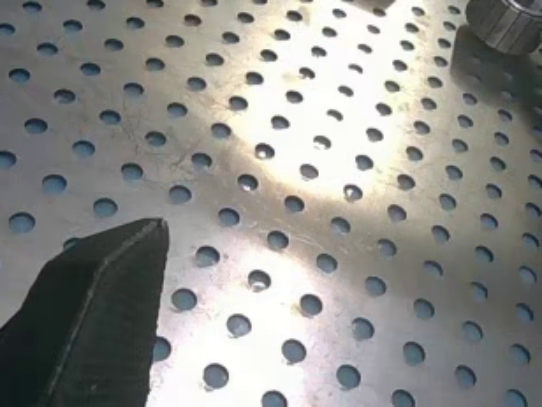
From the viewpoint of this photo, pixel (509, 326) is 198 mm away.
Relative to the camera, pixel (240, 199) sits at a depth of 205 mm.
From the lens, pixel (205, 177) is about 208 mm away.
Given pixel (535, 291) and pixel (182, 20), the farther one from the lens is pixel (182, 20).
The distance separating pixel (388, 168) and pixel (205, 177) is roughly 63 mm.
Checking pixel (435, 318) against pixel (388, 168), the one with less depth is pixel (435, 318).
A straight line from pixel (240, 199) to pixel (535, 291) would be 94 mm long.
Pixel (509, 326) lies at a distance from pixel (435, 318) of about 23 mm.
